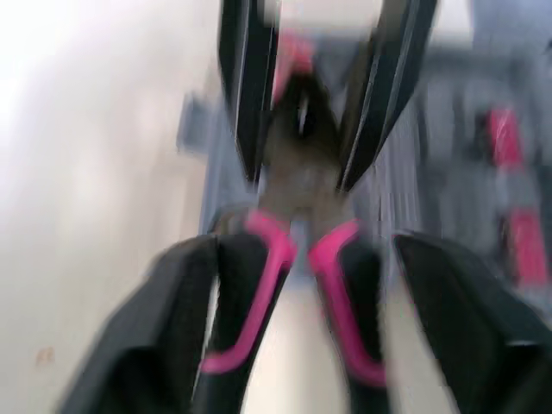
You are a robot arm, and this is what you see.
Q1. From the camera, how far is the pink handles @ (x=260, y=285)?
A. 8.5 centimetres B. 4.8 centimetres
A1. A

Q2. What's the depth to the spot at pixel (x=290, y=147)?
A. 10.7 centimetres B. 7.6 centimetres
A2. A

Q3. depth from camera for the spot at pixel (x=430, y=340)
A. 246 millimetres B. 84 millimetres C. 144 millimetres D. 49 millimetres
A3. B

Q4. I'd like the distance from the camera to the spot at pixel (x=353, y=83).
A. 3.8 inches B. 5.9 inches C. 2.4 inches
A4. A

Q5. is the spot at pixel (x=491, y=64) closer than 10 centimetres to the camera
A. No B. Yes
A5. A

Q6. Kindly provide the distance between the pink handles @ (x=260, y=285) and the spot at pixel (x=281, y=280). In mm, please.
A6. 8 millimetres

